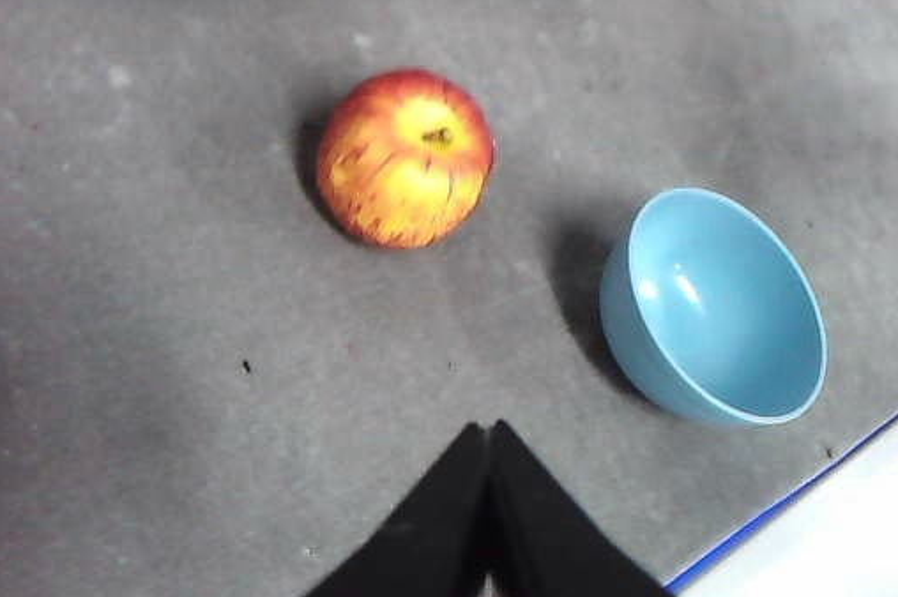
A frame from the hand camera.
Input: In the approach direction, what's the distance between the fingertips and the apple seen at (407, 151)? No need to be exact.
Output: 8 inches
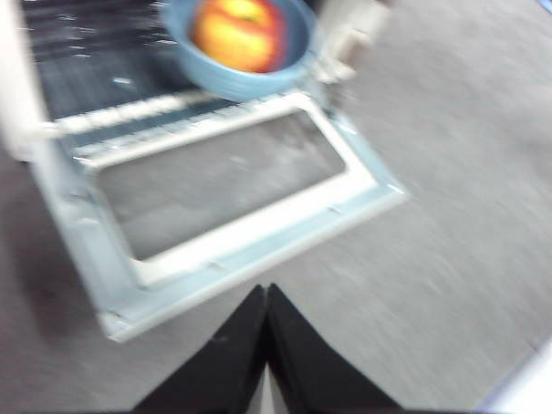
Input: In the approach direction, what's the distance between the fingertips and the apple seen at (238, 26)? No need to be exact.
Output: 11 inches
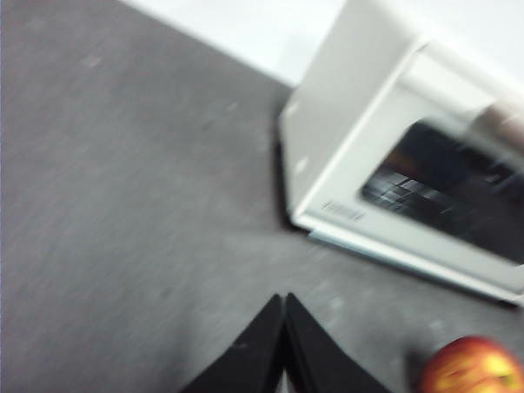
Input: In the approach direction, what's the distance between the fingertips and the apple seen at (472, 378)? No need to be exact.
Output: 5 inches
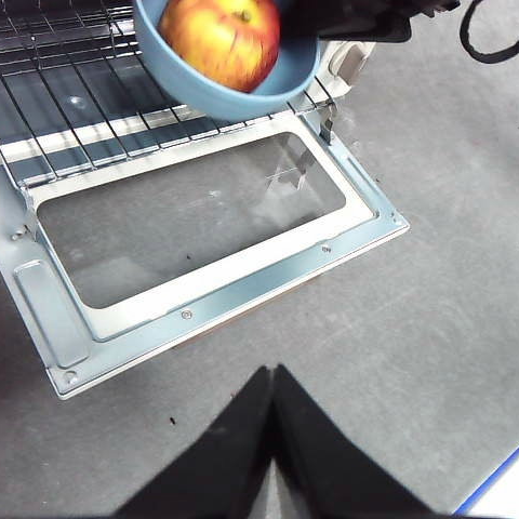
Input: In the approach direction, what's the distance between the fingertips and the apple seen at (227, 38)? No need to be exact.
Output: 8 inches
